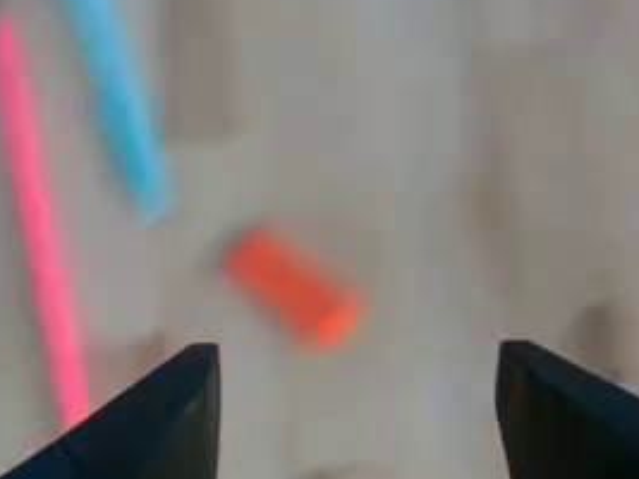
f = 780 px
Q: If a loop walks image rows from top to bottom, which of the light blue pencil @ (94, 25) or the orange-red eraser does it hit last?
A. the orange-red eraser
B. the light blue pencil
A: A
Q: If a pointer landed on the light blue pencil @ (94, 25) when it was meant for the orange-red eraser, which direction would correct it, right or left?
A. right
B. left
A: A
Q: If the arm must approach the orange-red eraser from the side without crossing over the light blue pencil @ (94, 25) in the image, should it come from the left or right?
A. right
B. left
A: A
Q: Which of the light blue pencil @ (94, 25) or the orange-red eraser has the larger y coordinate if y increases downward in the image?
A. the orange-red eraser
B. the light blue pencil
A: A
